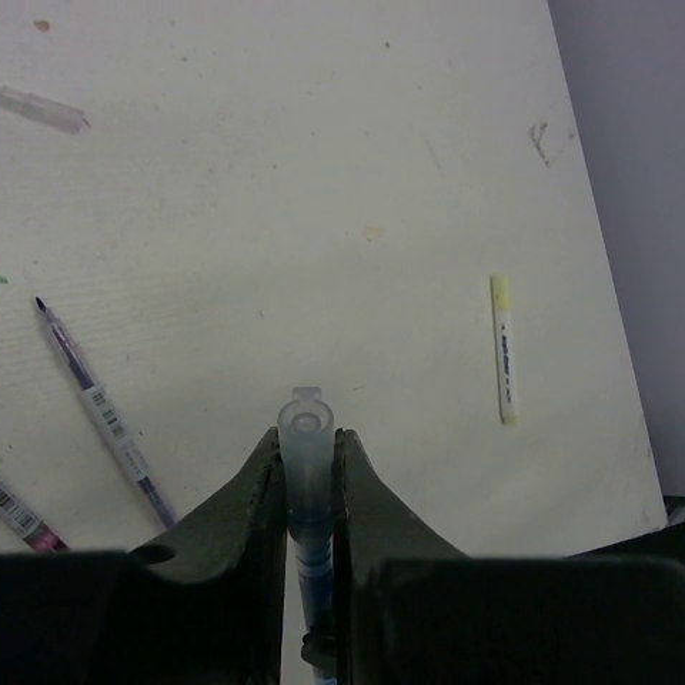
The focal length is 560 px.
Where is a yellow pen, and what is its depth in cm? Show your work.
Position in the image: (504, 346)
Endpoints: (499, 274), (509, 425)
Apparent size = √((509 − 499)² + (425 − 274)²) = 151 px
Physical size ≈ 12.8 cm
Distance = focal length × physical size / apparent size = 560 × 12.8 / 151 = 47.5 cm
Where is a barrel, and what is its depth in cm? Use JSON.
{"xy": [311, 571], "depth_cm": 14.1}
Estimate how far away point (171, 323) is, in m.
0.284
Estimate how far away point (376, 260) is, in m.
0.384
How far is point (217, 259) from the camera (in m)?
0.306
